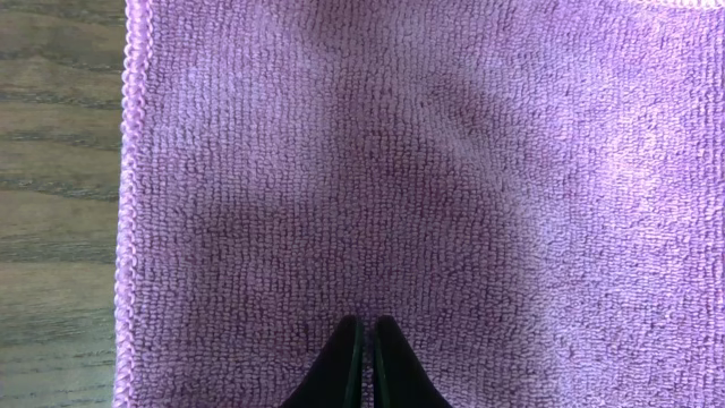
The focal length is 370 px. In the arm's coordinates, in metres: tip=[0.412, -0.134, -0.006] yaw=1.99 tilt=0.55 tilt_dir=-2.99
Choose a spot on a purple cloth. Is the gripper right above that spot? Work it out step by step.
Purple cloth: at (436, 162)
Where the gripper would land: (360, 333)
Gap right in the image ≈ 0.021 m
Gap up in the image ≈ 0.047 m
Image right, in the arm's axes = (cos(yaw), sin(yaw)) = (cos(1.99), sin(1.99)) = (-0.407, 0.913)
Image up, in the arm's axes = (-sin(yaw), cos(yaw)) = (-0.913, -0.407)
Move = gap right * image right + gap up * image up = 0.021 * (-0.407, 0.913) + 0.047 * (-0.913, -0.407) = (-0.051, 0.000) m
New position = tip + move = (0.412, -0.134) + (-0.051, 0.000) = (0.361, -0.134) m
Length of the move = sqrt((-0.051)^2 + 0.000^2) = 0.051 m
Lined up (within 0.02 m)? 0.051 >= 0.02, so no
